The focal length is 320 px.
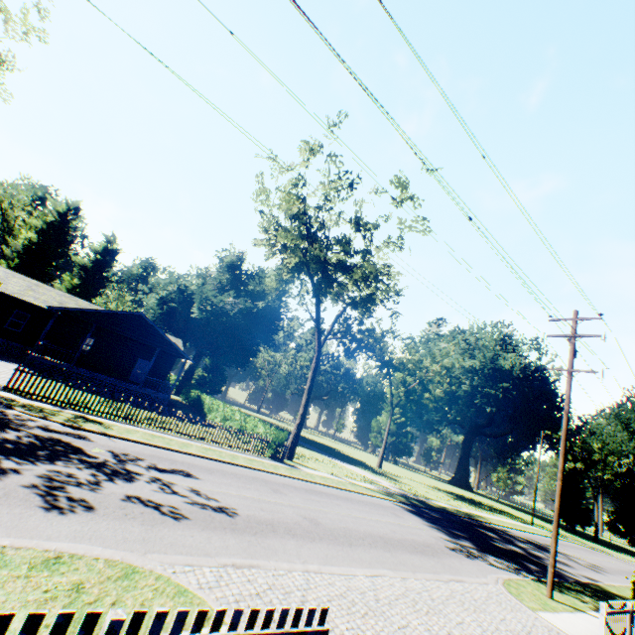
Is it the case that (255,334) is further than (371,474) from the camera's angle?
Yes

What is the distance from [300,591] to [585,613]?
12.5 meters

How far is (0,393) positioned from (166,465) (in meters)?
8.00

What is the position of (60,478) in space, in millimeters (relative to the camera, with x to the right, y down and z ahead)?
(-6250, 3914, 7707)

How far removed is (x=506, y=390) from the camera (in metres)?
58.3

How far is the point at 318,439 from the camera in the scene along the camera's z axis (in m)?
64.8

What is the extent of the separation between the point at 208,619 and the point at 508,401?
70.5m

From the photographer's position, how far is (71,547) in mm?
5367

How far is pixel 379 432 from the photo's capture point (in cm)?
7488

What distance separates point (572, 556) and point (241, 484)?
99.4 feet

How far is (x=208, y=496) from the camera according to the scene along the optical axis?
10031 millimetres

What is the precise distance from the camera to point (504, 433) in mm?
67875

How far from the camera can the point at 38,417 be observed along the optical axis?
11.9 meters

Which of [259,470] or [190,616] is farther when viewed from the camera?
[259,470]

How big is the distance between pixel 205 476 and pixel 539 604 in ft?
40.3

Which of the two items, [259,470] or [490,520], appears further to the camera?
[490,520]

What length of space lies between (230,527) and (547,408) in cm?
7207

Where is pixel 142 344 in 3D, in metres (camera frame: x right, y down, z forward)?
(-17.15, 2.67, 31.09)

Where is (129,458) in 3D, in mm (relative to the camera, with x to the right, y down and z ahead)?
(-6500, 4888, 10977)

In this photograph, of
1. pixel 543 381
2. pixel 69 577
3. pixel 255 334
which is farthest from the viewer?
pixel 543 381

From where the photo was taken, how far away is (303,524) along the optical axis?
10.6 m

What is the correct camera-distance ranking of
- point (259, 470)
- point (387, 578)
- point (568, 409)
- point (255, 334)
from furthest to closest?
point (255, 334), point (259, 470), point (568, 409), point (387, 578)

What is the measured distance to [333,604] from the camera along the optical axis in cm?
636
